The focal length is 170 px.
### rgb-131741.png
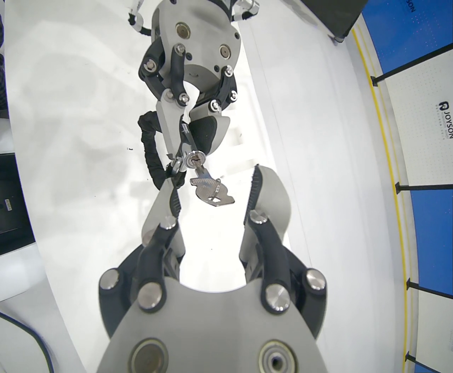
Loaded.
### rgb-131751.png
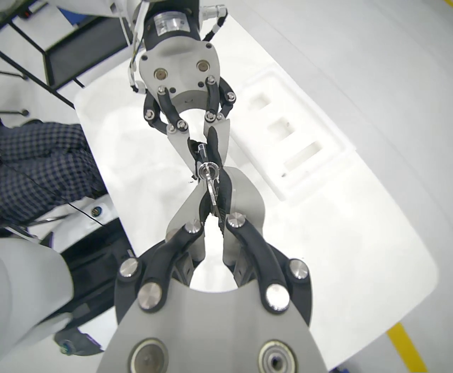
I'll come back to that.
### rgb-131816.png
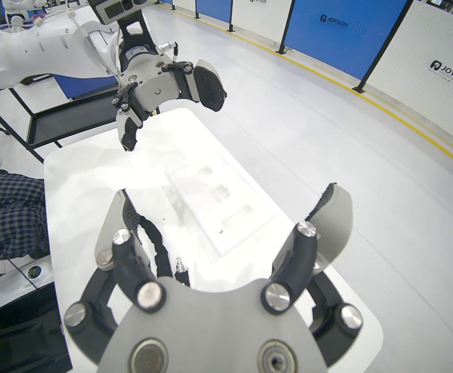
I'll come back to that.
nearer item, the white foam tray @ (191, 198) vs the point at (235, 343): the point at (235, 343)
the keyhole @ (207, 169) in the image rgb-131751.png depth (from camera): 0.14 metres
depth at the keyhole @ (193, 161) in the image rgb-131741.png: 0.14 metres
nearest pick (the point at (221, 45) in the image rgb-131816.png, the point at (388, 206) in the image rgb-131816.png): the point at (388, 206) in the image rgb-131816.png
